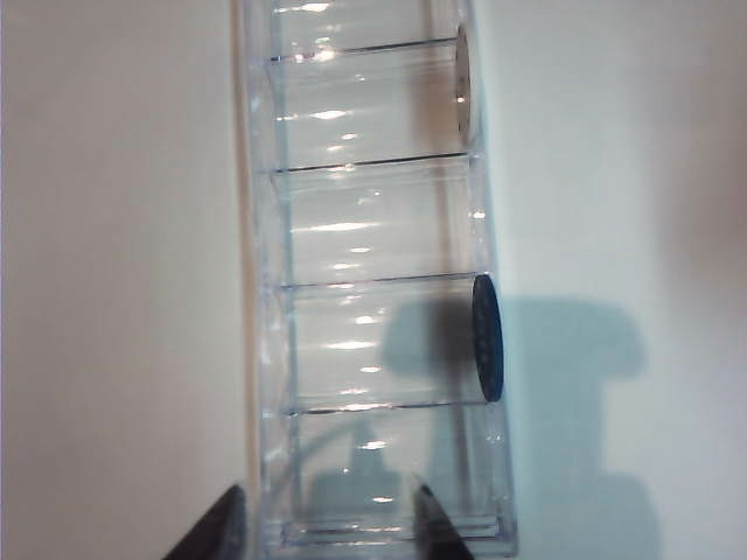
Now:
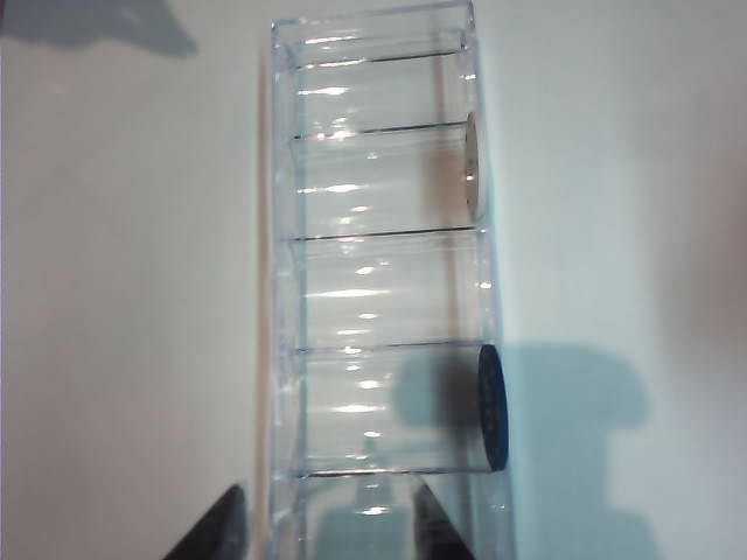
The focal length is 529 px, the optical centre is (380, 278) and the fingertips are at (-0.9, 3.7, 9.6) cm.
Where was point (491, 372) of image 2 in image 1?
[485, 302]
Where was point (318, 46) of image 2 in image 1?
out of view
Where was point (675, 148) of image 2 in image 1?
[677, 63]
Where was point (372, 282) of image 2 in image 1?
[362, 215]
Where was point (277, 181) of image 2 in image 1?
[254, 108]
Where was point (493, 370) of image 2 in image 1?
[487, 299]
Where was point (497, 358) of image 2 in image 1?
[492, 288]
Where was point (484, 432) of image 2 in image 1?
[479, 364]
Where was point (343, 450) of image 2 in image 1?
[335, 387]
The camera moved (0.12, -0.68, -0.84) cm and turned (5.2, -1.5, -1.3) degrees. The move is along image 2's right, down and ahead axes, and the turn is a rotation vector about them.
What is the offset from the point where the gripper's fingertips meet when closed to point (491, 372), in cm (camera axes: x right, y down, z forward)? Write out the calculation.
Match in image 1: (485, 302)
Lens distortion: small
Corrected for the turn = (485, 302) rotated by (-5.2, 1.5, 1.3) degrees = (499, 353)
Parallax in y = 353 - 372 = -19 px
Pixels from centre = 353 - 278 = 75 px
Depth = (focal length × move down - pixels from centre × move ahead) / parallax = (529 × (-0.68) - 75 × (-0.84)) / (-19) = (-359.72 - (-63)) / (-19) = -296.72 / (-19) = 15.6 cm
Right of the camera = (x - centre x) × depth / focal length = (491 - 380) × 15.6 / 529 = 3.3 cm
Down from the camera = (y - centre y) × depth / focal length = (372 - 278) × 15.6 / 529 = 2.8 cm
Offset = (right, down, depth) - fingertips = (3.3, 2.8, 15.6) - (-0.9, 3.7, 9.6) = (4.2, -0.9, 6.0) cm
Between the fingers? no
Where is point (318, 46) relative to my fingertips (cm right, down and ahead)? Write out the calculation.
Match in image 1: out of view, so can't triangulate
Depth ≈ 22.2 cm
Right of the camera = (x - centre x) × depth / focal length = (318 - 380) × 22.2 / 529 = -2.6 cm
Down from the camera = (y - centre y) × depth / focal length = (46 - 278) × 22.2 / 529 = -9.7 cm
Offset = (right, down, depth) - fingertips = (-2.6, -9.7, 22.2) - (-0.9, 3.7, 9.6) = (-1.7, -13.4, 12.6) cm
Between the fingers? no
